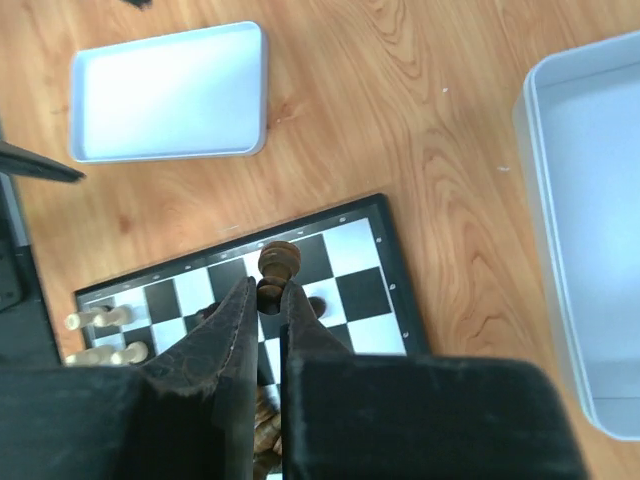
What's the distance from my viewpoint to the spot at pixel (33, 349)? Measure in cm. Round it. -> 40
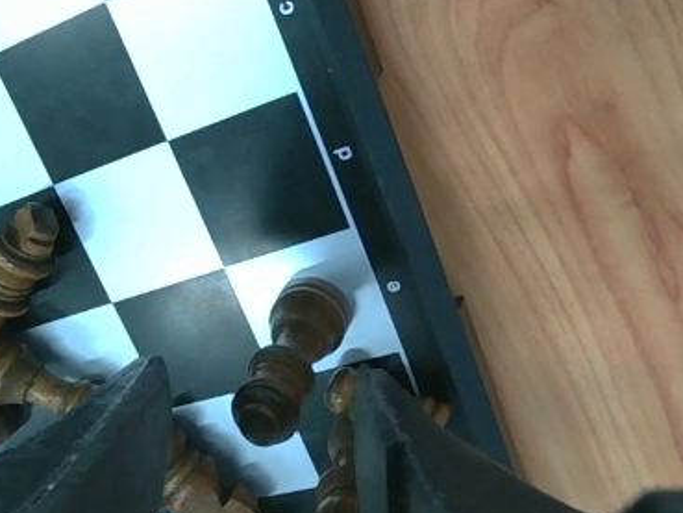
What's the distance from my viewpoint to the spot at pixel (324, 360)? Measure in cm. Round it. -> 19
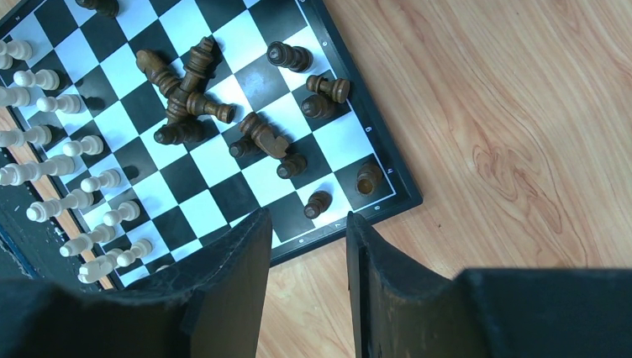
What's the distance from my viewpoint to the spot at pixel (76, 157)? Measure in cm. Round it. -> 31
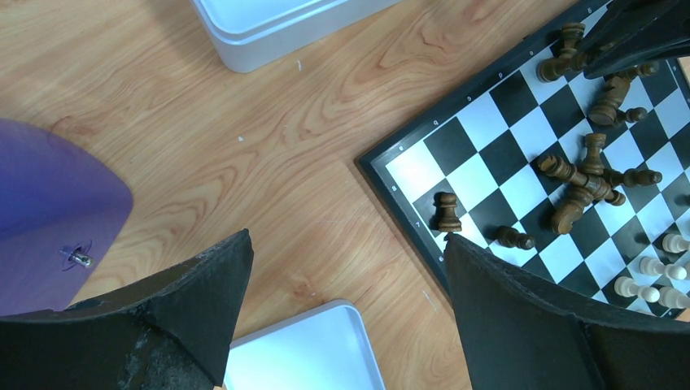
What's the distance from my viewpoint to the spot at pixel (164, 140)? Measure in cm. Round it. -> 22
